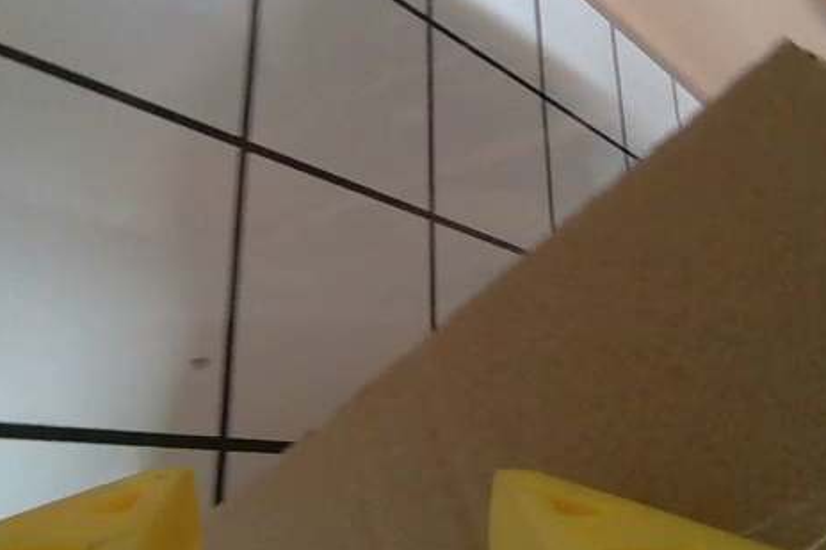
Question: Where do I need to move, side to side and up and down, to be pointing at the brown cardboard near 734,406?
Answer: right 5.1 cm, up 1.3 cm

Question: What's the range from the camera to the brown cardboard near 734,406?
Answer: about 9.1 cm

